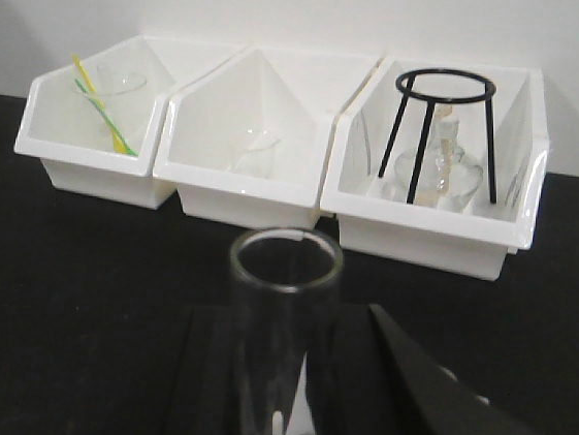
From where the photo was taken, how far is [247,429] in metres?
0.092

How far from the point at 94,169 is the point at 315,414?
46.1cm

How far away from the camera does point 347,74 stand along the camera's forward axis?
57.8cm

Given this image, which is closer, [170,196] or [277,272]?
[277,272]

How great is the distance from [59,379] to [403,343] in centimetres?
31.5

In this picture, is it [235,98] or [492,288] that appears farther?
[235,98]

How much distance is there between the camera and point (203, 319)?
3.94 inches

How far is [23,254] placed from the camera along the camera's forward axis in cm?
45.4

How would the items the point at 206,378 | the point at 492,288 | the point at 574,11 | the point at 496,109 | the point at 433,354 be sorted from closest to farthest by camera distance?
the point at 206,378 < the point at 433,354 < the point at 492,288 < the point at 574,11 < the point at 496,109

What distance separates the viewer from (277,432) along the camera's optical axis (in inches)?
3.90

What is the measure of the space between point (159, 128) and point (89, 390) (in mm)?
233

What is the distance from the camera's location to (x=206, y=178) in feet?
1.460

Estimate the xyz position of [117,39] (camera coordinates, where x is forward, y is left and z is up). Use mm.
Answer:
(675, 229, 236)

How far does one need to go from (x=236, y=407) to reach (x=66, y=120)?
52.5cm

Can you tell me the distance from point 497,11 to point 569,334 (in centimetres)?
31.5

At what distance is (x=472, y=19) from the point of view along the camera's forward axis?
518mm

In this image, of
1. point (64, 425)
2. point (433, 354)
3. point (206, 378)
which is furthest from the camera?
point (433, 354)

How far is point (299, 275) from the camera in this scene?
0.317 ft

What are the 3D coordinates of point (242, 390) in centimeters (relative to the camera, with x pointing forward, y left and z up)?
(8.8, 0.8, -2.9)

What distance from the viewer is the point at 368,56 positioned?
0.569 metres

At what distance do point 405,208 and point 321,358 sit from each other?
0.314 metres

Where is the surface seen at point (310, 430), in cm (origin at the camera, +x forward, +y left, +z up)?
(9.6, -0.4, -3.9)

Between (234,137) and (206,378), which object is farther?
(234,137)
